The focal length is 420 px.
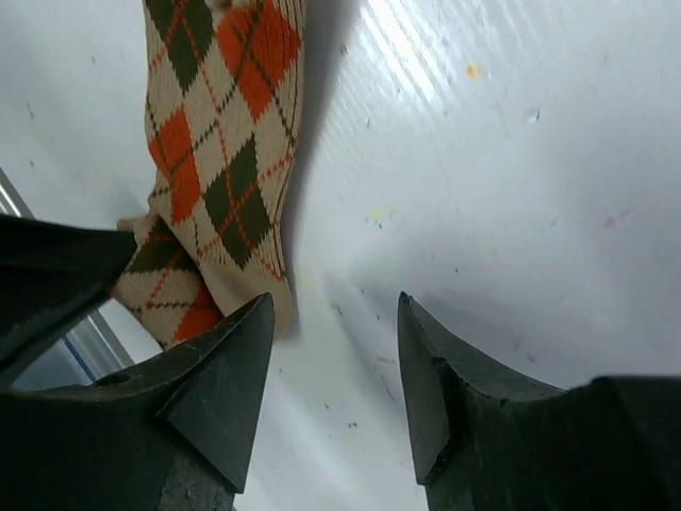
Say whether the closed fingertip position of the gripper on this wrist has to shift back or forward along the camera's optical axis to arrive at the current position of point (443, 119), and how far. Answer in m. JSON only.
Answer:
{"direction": "back", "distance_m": 0.021}

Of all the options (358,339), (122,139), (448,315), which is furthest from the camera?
(122,139)

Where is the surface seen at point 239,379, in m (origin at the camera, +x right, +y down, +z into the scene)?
(-0.028, 0.032, 0.107)

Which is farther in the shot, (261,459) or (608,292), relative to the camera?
(261,459)

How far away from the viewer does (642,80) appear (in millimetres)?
100

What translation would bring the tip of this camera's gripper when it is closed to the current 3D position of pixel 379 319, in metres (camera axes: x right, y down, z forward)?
(0.018, 0.009, 0.026)

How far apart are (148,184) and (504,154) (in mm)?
182

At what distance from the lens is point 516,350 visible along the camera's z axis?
148mm

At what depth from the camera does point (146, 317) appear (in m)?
0.193

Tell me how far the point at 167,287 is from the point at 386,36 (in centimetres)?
14.3

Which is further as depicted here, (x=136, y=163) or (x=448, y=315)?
(x=136, y=163)

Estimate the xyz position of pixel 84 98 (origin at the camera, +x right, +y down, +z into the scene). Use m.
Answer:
(-0.141, -0.083, 0.221)

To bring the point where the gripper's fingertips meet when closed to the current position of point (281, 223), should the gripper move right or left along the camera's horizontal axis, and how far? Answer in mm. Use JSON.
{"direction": "left", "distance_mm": 24}

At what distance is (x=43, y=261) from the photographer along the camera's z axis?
7.09 inches

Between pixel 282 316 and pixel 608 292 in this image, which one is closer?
pixel 608 292

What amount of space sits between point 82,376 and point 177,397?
0.387 metres

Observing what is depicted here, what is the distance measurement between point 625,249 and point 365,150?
0.281ft

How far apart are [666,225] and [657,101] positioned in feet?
0.106

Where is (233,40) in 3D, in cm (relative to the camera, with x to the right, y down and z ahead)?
(-3.9, -7.1, 14.0)

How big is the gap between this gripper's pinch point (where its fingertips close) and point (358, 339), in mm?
43

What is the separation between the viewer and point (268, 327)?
0.469ft

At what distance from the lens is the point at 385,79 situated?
133 mm

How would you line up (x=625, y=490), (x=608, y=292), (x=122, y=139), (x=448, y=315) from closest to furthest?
1. (x=625, y=490)
2. (x=608, y=292)
3. (x=448, y=315)
4. (x=122, y=139)

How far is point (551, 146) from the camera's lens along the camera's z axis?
0.116 m

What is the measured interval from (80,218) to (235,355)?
0.773 feet

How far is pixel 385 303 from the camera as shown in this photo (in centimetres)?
17.0

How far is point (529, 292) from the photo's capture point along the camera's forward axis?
0.137 m
